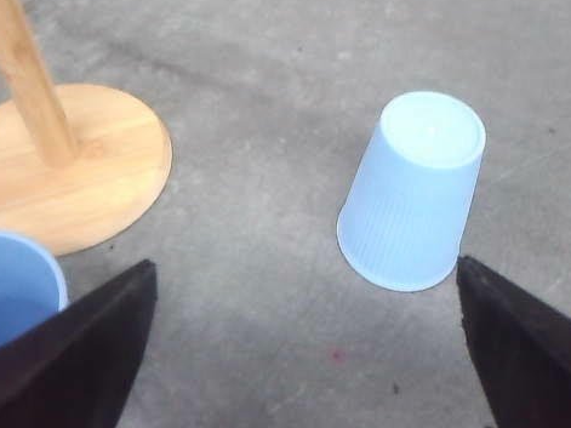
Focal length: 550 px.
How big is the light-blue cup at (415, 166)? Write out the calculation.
Actual size ≈ 12.5 cm
Opposite edges: (385, 286), (434, 92)
Size in pixels = √((434 - 385)² + (286 - 92)²) = 200 px
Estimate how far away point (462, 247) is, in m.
0.372
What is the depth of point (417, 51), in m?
0.506
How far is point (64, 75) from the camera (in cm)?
45.6
